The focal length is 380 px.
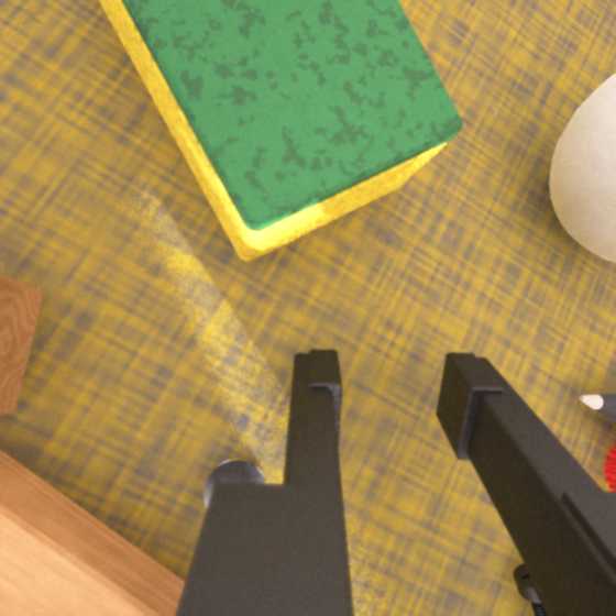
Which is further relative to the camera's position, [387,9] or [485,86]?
[485,86]

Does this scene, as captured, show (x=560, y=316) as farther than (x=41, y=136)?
Yes

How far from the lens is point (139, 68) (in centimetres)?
11.2

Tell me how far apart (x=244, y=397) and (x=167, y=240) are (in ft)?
0.173

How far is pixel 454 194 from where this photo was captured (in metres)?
0.138

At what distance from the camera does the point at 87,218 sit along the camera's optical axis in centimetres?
11.1

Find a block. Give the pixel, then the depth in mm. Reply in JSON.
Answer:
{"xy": [70, 558], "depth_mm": 85}

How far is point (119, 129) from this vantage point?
0.115 meters

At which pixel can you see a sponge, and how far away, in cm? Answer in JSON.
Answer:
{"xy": [288, 105], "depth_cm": 8.8}

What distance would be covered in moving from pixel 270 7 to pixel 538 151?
115mm

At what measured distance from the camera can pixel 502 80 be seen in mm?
148

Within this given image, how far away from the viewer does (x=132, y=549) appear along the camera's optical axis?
0.102 metres

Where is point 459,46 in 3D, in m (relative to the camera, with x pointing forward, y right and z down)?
(0.145, 0.058, -0.099)

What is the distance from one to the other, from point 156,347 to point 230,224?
0.137 ft

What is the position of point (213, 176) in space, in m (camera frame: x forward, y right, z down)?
(0.091, -0.022, -0.031)

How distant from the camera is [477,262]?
137 mm

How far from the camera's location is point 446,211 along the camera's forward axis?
137 millimetres

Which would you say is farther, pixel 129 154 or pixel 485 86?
pixel 485 86

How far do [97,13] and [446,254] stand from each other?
0.136 metres
